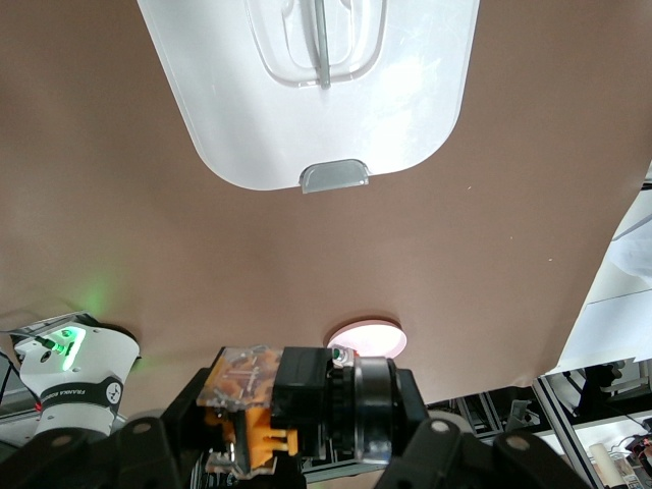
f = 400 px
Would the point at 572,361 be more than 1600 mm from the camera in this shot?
no
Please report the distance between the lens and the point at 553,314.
932 mm
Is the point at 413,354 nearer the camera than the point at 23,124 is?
no
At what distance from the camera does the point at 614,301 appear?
934 mm
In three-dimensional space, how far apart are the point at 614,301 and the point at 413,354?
495 mm
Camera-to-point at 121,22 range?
397 mm
